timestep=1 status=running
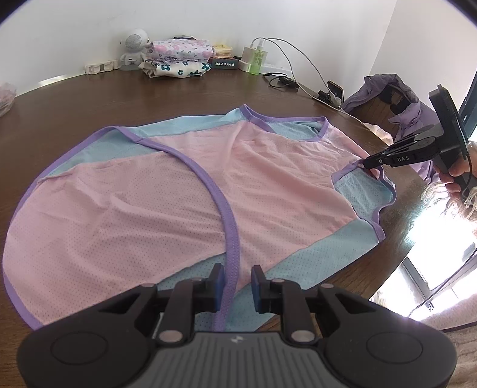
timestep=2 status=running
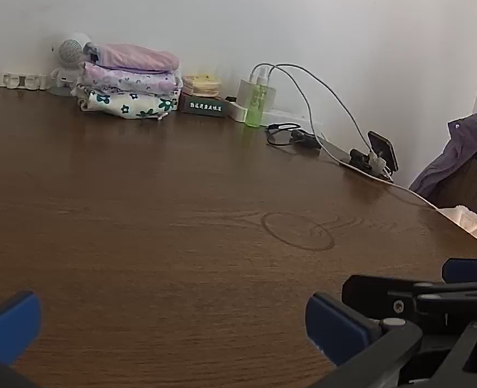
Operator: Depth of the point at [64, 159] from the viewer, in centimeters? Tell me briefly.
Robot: Estimated at 42.4 cm.
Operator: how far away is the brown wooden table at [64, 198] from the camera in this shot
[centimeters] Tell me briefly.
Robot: Estimated at 34.2 cm.
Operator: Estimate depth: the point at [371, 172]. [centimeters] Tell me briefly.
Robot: 69.5 cm, roughly.
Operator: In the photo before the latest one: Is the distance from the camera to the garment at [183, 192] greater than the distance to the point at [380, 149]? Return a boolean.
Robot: False
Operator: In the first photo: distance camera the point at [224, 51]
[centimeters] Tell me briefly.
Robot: About 64.0 cm.
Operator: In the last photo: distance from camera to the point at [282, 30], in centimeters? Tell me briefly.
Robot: Close to 92.3 cm.
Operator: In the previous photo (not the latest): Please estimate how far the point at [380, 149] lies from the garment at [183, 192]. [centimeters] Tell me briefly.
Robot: That's roughly 49.6 cm.
